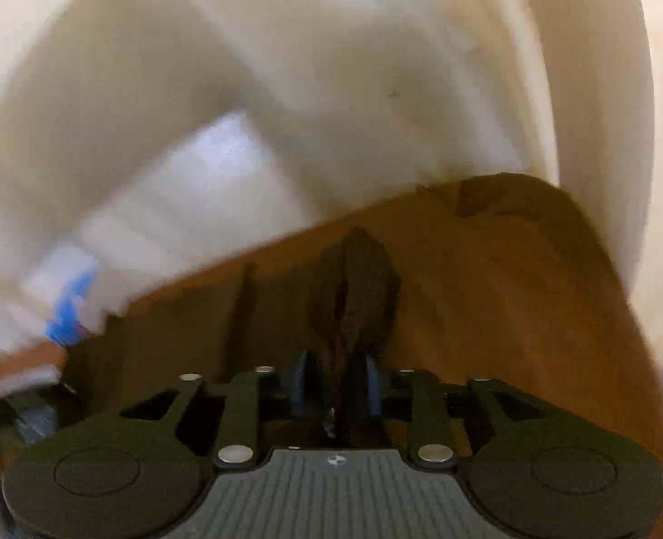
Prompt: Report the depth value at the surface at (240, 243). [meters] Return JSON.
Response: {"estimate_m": 0.306}

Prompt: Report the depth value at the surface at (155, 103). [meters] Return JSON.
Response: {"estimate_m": 0.195}

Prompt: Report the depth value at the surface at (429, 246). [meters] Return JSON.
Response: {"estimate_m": 0.214}

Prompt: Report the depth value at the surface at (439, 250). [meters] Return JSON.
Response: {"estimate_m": 0.209}

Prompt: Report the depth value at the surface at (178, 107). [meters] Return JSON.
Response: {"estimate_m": 0.200}

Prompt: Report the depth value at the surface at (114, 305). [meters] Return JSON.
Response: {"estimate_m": 0.363}

